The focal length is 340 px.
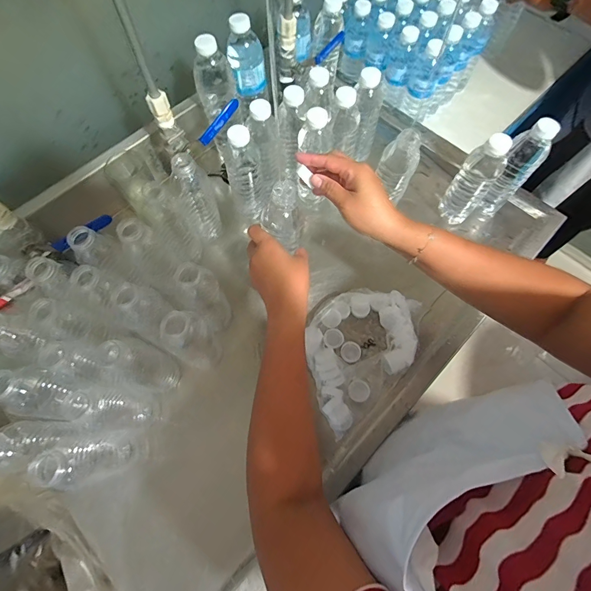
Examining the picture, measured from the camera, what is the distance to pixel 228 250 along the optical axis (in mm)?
663

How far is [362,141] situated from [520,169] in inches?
10.16

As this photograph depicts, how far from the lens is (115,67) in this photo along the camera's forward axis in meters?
0.564

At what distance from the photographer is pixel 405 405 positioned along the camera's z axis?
0.512 metres

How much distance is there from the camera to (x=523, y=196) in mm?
636

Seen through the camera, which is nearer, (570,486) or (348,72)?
(570,486)

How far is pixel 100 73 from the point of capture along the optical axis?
0.562 metres

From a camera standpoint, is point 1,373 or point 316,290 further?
point 316,290

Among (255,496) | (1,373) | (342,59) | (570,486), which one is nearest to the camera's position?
(570,486)

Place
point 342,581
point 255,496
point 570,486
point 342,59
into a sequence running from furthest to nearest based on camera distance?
1. point 342,59
2. point 255,496
3. point 342,581
4. point 570,486

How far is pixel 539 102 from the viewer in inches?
31.41

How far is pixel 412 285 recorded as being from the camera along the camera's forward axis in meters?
0.585

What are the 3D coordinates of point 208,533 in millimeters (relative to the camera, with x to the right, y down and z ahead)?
(-120, 327, 466)

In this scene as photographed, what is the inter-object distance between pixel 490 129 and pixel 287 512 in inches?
33.68

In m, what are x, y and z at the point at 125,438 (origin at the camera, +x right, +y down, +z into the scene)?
(-0.243, 0.205, 0.487)

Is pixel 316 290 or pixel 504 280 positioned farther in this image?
pixel 316 290

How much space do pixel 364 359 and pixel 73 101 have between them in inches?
25.20

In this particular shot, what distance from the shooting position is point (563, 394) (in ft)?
0.904

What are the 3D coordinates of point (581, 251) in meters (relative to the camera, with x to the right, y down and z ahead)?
(1.277, -0.198, 1.516)

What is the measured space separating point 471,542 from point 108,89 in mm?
757

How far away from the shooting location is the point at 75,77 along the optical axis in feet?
1.817

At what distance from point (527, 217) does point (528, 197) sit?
0.138 ft

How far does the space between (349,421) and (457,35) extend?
28.30 inches
